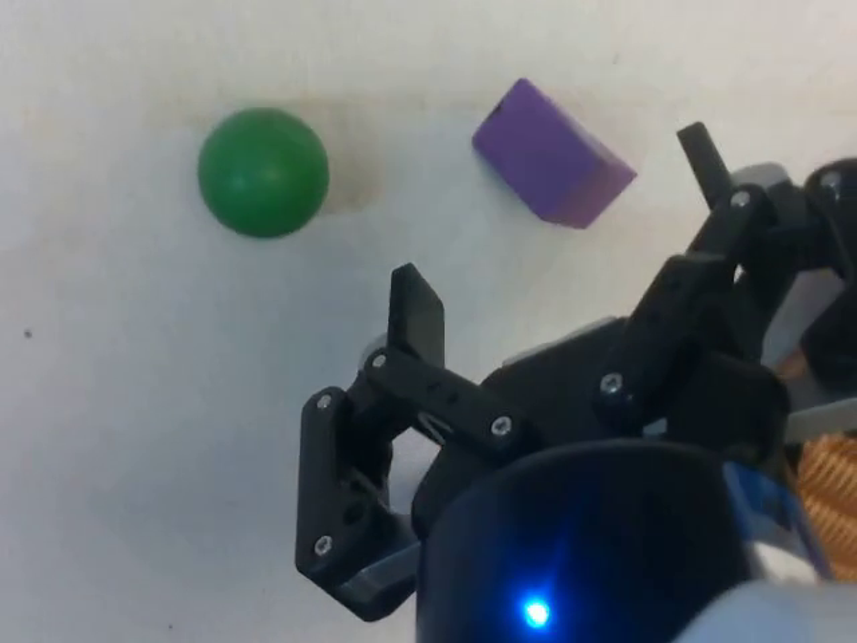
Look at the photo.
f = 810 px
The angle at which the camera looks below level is 59°.
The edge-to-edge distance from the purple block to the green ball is 2.1 in.
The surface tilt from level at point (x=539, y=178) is 45°.
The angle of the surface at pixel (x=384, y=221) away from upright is 90°.
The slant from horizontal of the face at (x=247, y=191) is 7°.
